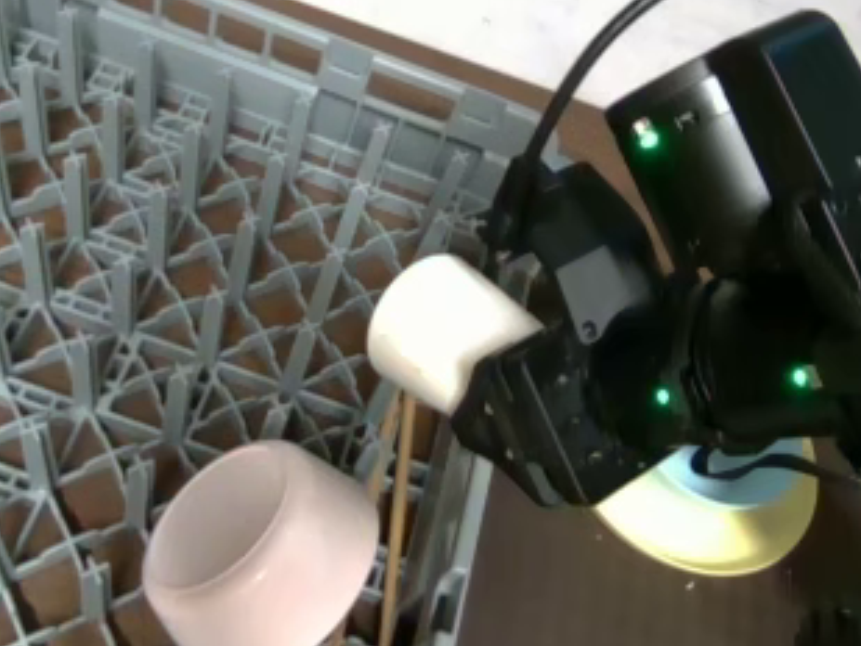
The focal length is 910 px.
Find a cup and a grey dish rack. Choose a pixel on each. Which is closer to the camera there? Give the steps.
Cup: at (260, 549), depth ≈ 39.5 cm
Grey dish rack: at (1, 271), depth ≈ 56.3 cm
Compare the depths: 39.5 < 56.3
Answer: cup
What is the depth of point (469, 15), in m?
0.732
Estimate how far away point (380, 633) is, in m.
0.494
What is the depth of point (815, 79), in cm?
24.9
